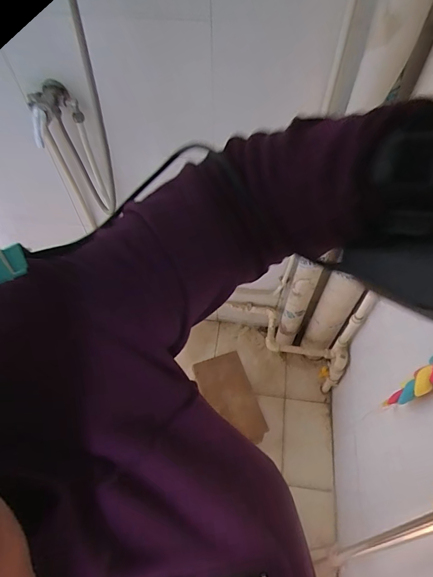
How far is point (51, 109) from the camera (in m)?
0.771
